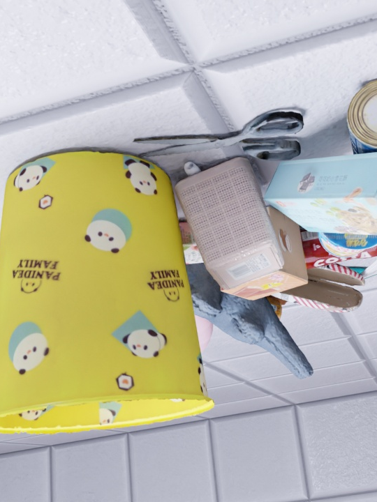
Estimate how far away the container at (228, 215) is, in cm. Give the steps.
Opposite edges: (209, 167), (253, 278)
Physical size ≈ 13.4 cm
Apparent size = √((253 − 209)² + (278 − 167)²) = 119 px
Focal length ≈ 640 px
Depth = focal length × physical size / apparent size = 640 × 13.4 / 119 = 72.1 cm
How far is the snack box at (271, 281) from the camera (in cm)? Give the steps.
Opposite edges: (279, 211), (234, 295)
Physical size ≈ 12.9 cm
Apparent size = √((279 − 234)² + (295 − 211)²) = 95 px
Depth = focal length × physical size / apparent size = 640 × 12.9 / 95 = 86.9 cm
